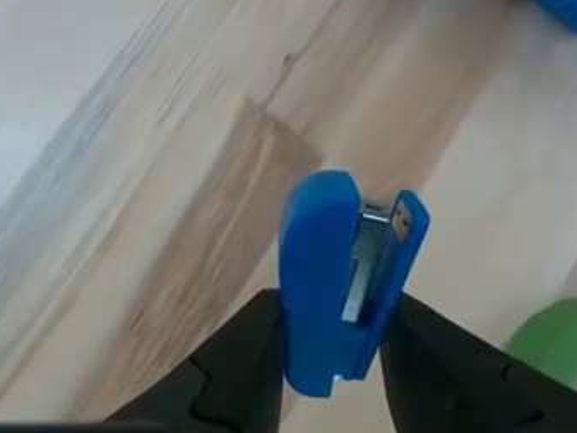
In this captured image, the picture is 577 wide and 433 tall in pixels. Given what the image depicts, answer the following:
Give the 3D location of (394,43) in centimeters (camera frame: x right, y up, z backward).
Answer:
(4.6, 7.5, -23.9)

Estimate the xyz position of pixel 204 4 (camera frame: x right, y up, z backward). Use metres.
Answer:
(-0.033, 0.082, -0.214)

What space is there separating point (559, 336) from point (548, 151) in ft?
0.286

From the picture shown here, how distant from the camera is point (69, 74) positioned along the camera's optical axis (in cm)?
19.7

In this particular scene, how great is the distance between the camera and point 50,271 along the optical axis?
7.66 inches

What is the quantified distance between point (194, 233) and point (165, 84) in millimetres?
57

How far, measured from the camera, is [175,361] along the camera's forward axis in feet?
0.677

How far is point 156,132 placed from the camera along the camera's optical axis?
0.206m

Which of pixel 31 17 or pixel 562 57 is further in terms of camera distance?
pixel 562 57

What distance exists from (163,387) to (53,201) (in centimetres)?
14.8

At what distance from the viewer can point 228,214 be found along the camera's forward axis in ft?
0.705

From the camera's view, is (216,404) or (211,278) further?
(211,278)

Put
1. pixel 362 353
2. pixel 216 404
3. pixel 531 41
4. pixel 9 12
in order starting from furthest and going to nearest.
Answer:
pixel 531 41, pixel 9 12, pixel 362 353, pixel 216 404

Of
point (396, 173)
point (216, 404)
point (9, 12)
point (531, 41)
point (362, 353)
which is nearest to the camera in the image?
point (216, 404)

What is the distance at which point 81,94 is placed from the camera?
19.8 centimetres

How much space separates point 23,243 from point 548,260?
0.744ft

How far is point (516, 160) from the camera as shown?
25.7 cm

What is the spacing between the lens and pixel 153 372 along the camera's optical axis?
204 millimetres

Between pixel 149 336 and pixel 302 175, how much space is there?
0.086 metres

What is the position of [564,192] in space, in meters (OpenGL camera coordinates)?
(0.132, 0.011, -0.266)

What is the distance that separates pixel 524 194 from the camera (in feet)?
0.848

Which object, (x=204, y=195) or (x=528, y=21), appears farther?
(x=528, y=21)

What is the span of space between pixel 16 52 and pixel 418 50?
16.1cm
